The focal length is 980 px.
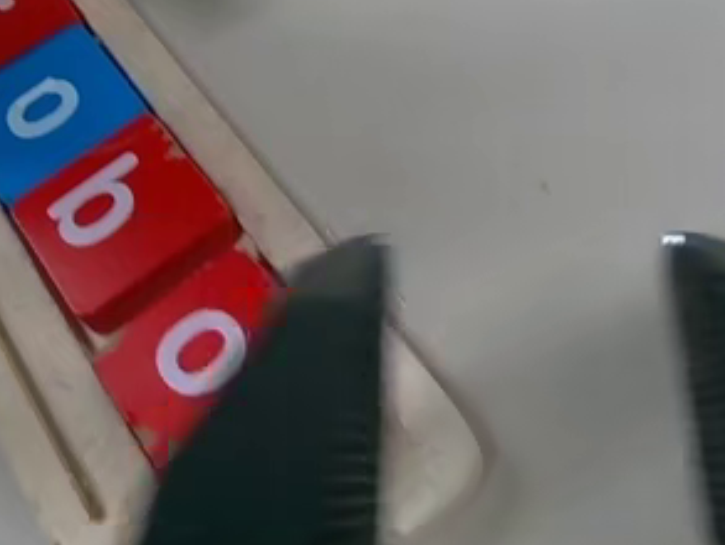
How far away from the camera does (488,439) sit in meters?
0.156

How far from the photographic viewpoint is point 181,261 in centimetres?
17.4

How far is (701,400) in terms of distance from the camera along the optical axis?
9.0 cm

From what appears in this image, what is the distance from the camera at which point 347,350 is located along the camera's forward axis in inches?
2.95

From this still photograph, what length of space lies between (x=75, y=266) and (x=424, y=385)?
2.57 inches

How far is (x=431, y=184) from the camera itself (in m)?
0.182

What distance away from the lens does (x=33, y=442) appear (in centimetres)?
17.2

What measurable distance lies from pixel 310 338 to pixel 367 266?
0.61 inches

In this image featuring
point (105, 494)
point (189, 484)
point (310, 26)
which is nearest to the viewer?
point (189, 484)

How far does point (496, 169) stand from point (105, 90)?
78mm

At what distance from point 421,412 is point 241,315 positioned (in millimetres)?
34

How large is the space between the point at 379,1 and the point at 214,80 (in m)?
0.039

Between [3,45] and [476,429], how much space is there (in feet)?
0.415

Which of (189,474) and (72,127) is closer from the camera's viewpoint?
(189,474)

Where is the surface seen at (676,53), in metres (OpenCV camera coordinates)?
(0.061, -0.042, 0.183)

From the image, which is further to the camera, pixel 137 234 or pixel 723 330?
pixel 137 234

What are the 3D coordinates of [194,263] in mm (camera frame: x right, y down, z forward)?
(-29, -2, 175)

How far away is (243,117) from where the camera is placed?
200mm

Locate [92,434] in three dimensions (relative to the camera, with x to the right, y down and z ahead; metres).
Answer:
(-0.044, 0.026, 0.167)

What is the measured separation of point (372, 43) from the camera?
0.201m

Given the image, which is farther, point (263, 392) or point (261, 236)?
point (261, 236)

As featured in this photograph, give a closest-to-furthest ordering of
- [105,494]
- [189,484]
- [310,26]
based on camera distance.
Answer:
[189,484] → [105,494] → [310,26]

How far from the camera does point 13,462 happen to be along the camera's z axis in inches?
6.80
